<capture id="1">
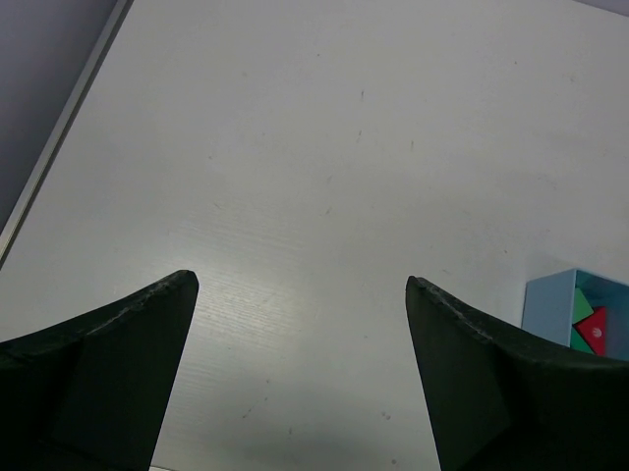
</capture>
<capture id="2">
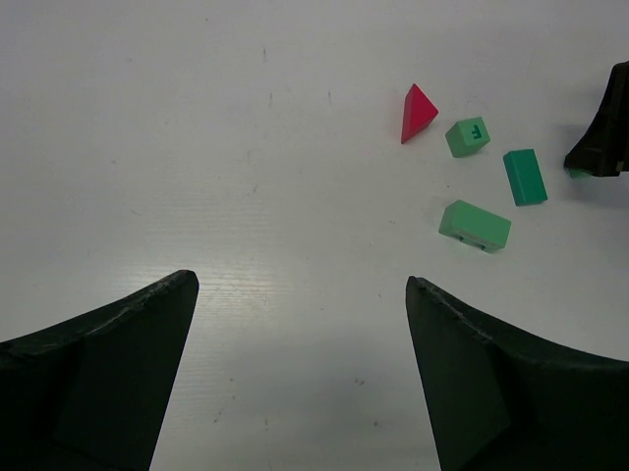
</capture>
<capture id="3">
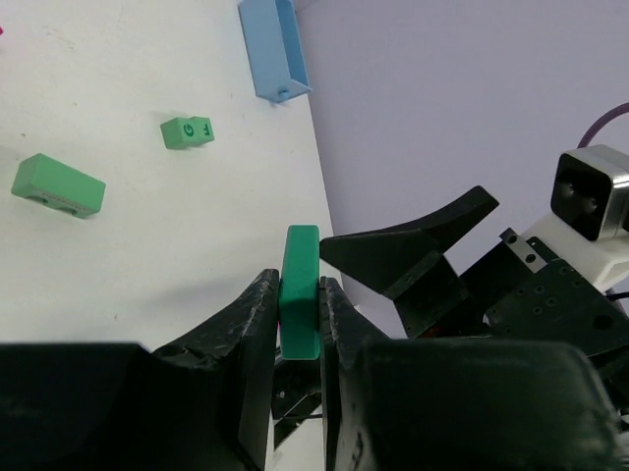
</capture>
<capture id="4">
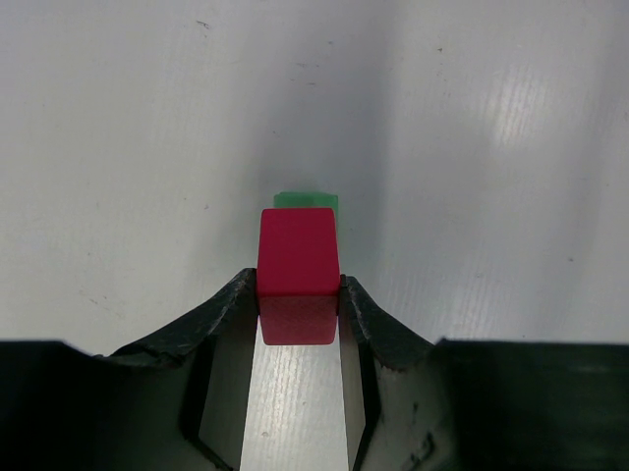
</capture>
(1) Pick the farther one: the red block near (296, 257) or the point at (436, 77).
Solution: The point at (436, 77) sits farther back.
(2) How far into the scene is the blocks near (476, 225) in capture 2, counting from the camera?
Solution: The depth is 37.5cm.
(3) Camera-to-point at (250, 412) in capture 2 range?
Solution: Its depth is about 34.3cm.
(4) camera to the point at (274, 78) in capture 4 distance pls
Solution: Close to 24.5cm.
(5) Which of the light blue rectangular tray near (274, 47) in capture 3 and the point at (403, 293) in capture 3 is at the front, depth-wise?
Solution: The point at (403, 293) in capture 3 sits closer.
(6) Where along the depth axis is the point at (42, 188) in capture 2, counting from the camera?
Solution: The camera is 36.2cm from the point at (42, 188) in capture 2.
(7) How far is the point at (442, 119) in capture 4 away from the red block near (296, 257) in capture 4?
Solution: Roughly 16.1cm.
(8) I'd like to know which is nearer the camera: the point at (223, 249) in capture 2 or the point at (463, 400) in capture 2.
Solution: Pretty sure it's the point at (463, 400) in capture 2.
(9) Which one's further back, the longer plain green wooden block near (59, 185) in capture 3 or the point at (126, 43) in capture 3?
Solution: The point at (126, 43) in capture 3 is the farther one.
